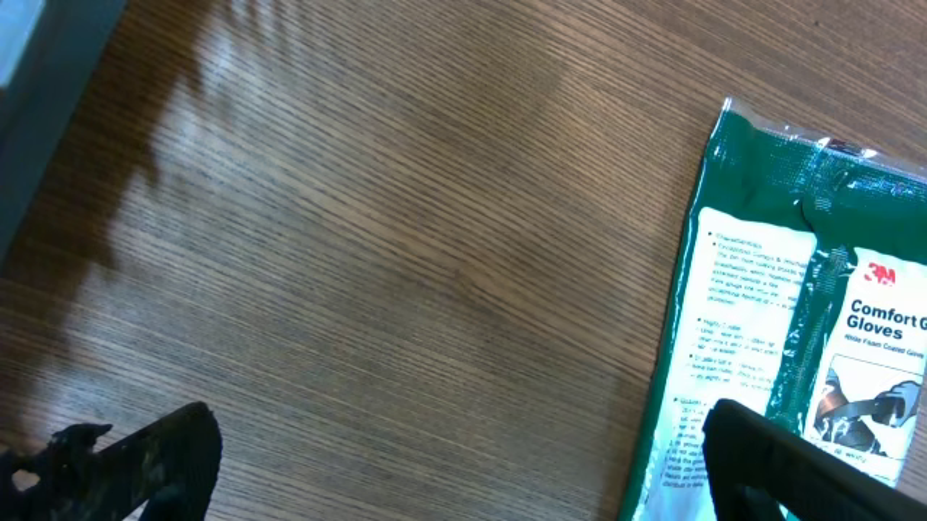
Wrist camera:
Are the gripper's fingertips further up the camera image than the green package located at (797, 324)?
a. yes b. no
b

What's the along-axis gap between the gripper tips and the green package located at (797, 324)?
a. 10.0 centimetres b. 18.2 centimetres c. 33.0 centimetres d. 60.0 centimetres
a

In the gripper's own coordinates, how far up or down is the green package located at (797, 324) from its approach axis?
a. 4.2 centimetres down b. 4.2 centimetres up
a

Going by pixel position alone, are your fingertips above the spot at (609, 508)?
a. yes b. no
a

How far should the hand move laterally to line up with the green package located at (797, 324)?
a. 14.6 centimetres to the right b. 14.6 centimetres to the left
a

